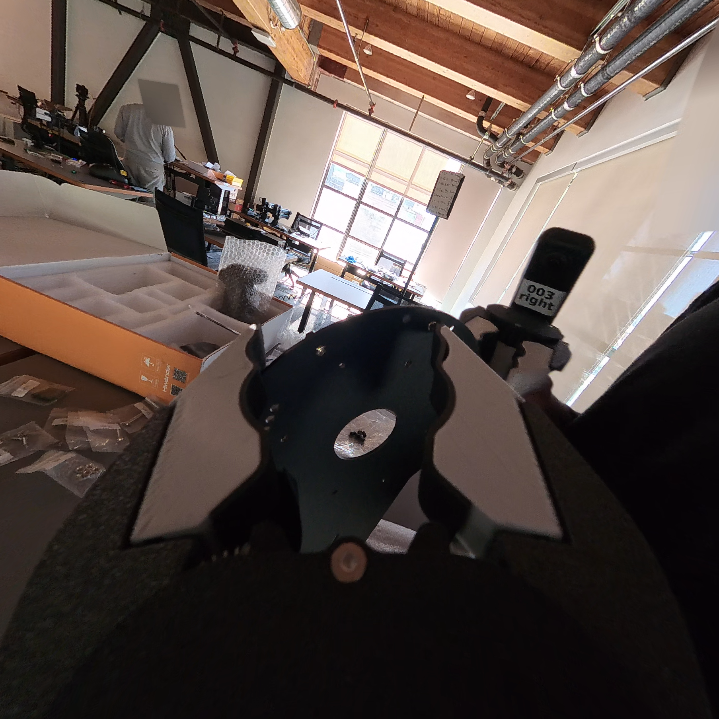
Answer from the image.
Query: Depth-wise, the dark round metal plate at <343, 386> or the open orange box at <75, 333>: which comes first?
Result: dark round metal plate
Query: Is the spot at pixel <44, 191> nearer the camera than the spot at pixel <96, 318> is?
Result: No
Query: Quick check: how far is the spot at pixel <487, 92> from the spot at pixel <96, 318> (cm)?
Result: 501.4
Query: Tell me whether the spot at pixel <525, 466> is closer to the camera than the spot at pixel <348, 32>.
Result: Yes
